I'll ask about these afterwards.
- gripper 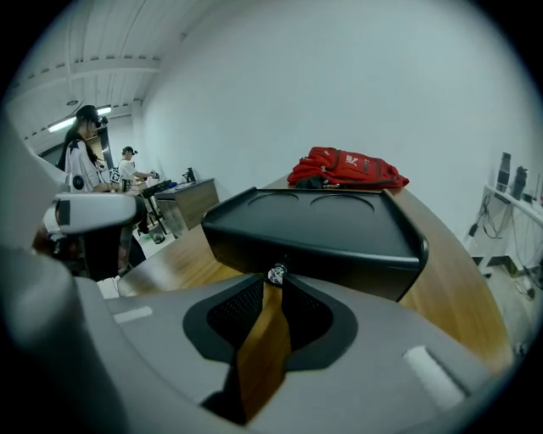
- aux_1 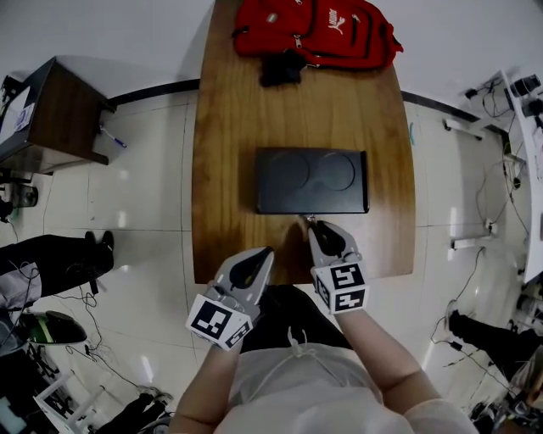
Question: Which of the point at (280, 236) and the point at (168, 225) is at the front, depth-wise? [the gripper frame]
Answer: The point at (280, 236)

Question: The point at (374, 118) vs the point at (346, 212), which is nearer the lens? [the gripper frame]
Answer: The point at (346, 212)

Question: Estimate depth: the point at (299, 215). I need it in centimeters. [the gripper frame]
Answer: 14.5cm

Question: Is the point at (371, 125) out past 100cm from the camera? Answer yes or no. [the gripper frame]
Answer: No

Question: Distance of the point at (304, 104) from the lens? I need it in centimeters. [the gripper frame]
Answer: 64.4cm

